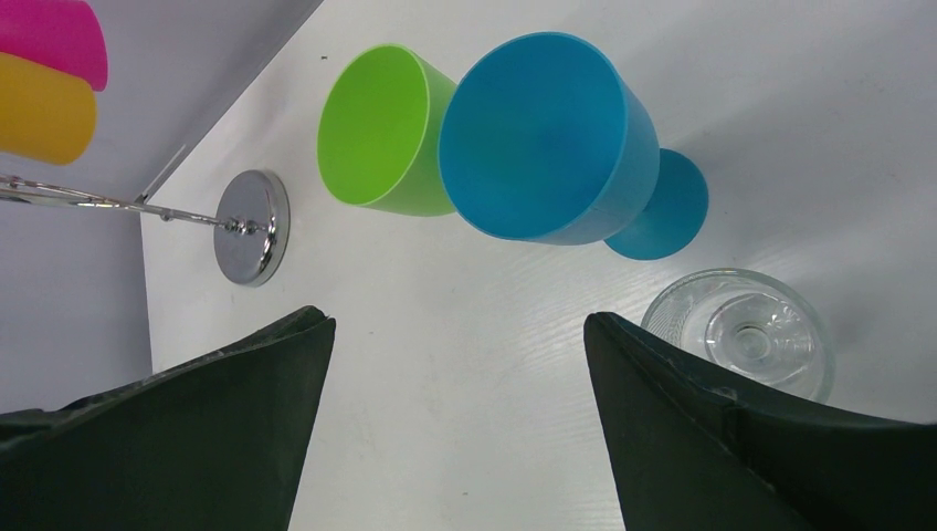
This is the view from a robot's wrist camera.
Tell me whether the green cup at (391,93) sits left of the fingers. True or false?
True.
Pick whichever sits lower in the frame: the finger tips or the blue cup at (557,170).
In the frame, the finger tips appear lower than the blue cup at (557,170).
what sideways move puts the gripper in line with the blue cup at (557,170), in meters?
0.052 m right, more or less.
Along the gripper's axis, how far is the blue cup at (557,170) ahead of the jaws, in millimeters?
123 mm forward.
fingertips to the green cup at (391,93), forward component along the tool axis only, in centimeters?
The green cup at (391,93) is 16.2 cm ahead.
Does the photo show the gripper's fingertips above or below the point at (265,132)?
In the photo, the gripper's fingertips are below the point at (265,132).
